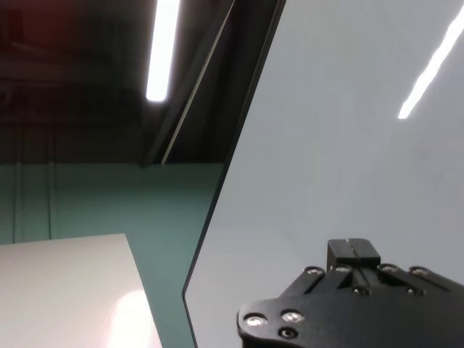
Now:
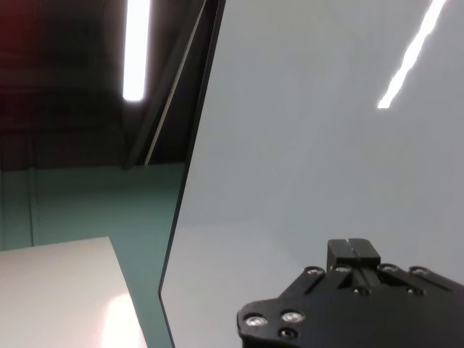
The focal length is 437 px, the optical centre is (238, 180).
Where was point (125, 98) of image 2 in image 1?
[147, 97]
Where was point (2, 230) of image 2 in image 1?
[21, 222]
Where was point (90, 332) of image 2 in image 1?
[105, 328]
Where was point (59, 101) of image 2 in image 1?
[81, 97]
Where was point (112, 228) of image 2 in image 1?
[128, 226]
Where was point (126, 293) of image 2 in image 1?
[142, 291]
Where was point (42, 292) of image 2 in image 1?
[59, 286]
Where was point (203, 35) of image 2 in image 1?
[226, 38]
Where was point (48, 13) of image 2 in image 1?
[76, 10]
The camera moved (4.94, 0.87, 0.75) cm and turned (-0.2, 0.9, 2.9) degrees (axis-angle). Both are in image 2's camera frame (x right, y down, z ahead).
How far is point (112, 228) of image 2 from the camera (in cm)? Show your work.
Match in image 1: (128, 226)
Lens distortion: small
Without the rotation = (128, 226) rotated by (0.2, -0.9, -2.9) degrees = (123, 230)
Parallax in x = 123 - 112 = 11 px
Pixels from centre = 123 - 238 = -115 px
Depth = (focal length * move right - pixels from centre * move ahead) / parallax = (437 * 4.94 - (-115) * 0.75) / 11 = (2158.78 - (-86.25)) / 11 = 2245.03 / 11 = 204.1 cm
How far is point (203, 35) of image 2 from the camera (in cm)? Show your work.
Match in image 1: (226, 38)
Lens distortion: small
Without the rotation = (226, 38) rotated by (0.2, -0.9, -2.9) degrees = (212, 37)
Parallax in x = 212 - 203 = 9 px, too small to triangulate
Depth by eye ≈ 249.6 cm
